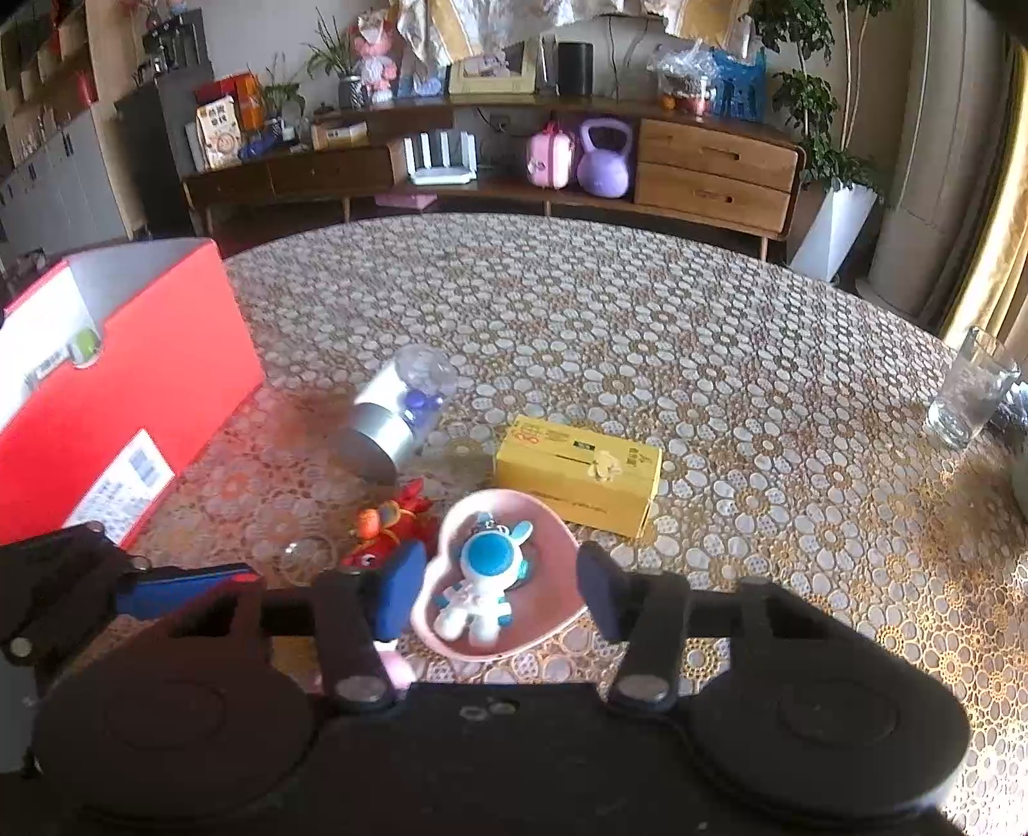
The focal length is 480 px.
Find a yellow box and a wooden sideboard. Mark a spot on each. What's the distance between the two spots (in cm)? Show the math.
Yellow box: at (597, 480), depth ≈ 19.9 cm
Wooden sideboard: at (715, 172), depth ≈ 120.8 cm
Difference across the image ≈ 103.1 cm
Depth difference = 120.8 - 19.9 = 100.9 cm
Distance = √(difference across the image² + depth difference²) = √(103.1² + 100.9²) = 144.3 cm
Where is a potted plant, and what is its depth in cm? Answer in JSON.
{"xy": [337, 56], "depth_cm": 136.6}
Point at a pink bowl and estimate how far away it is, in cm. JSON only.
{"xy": [547, 602], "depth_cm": 17.7}
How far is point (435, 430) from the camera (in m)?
0.27
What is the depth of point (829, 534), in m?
0.21
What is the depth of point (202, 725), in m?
0.04
